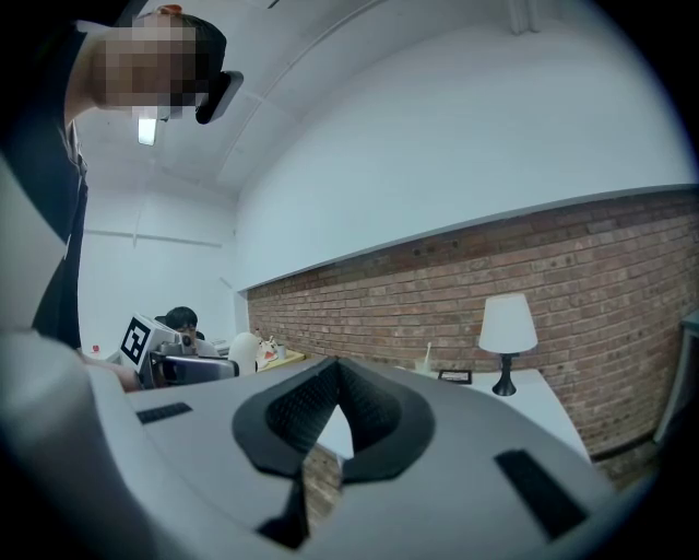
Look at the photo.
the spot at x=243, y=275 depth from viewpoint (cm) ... 194
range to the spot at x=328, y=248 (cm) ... 102
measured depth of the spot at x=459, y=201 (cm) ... 58
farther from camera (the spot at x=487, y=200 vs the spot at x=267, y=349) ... spot at x=267, y=349
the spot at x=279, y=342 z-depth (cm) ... 160
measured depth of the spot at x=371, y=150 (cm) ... 84
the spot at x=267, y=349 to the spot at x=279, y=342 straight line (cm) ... 34
